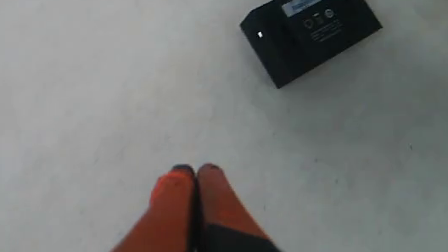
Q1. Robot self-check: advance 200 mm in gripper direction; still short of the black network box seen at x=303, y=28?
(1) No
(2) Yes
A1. 1

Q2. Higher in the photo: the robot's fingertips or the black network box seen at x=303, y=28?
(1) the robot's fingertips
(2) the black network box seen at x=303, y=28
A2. 2

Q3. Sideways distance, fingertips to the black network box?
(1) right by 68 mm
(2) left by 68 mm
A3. 1

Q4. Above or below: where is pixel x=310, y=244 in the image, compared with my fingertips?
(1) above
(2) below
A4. 2

